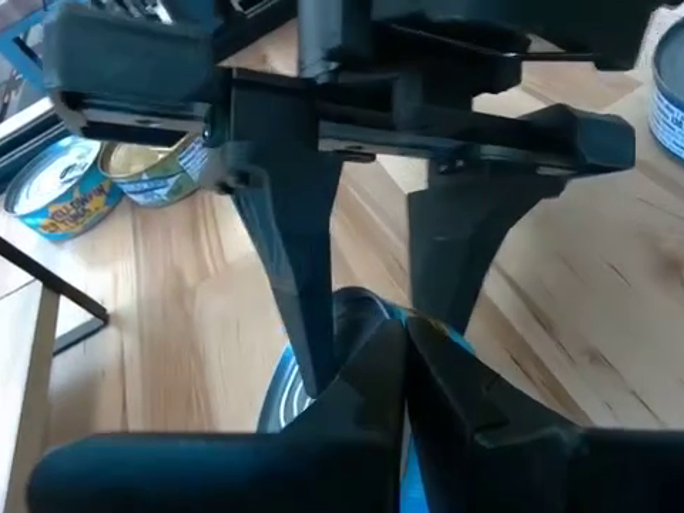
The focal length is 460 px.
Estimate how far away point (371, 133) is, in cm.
14.0
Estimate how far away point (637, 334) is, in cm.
16.5
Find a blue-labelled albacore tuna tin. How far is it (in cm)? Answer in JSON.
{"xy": [63, 197], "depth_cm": 32.2}
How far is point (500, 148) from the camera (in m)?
0.155
